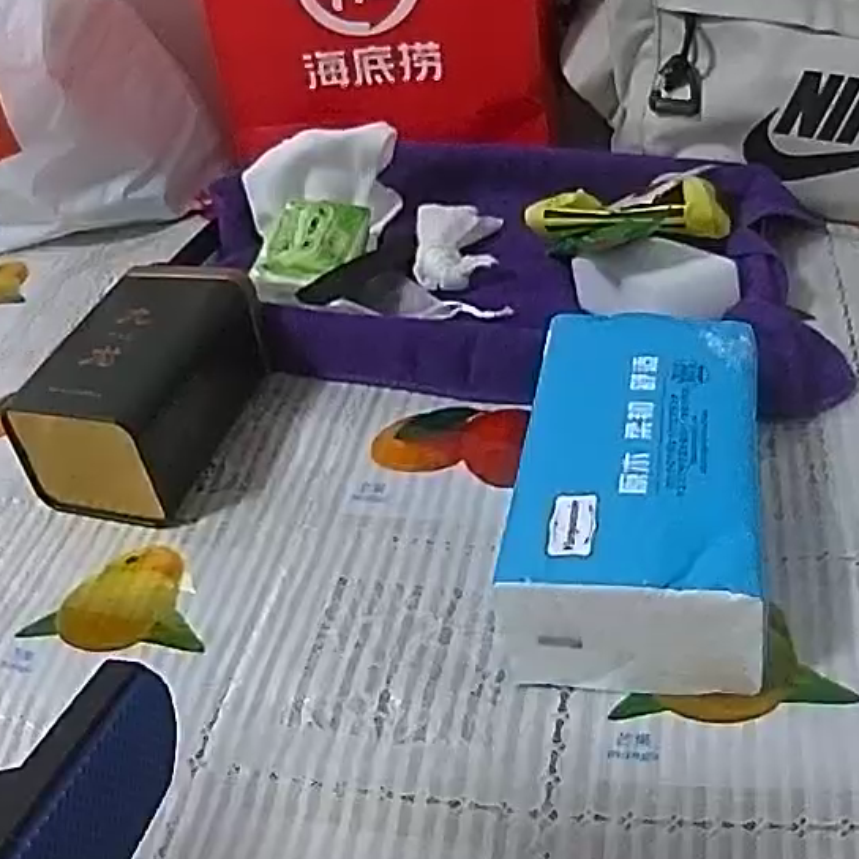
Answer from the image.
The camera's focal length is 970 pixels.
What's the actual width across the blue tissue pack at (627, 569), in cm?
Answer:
roughly 8.4cm
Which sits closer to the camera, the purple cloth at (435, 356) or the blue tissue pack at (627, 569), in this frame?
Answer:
The blue tissue pack is nearer.
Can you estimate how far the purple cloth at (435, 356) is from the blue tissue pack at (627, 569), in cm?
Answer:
Straight line: 19.2cm.
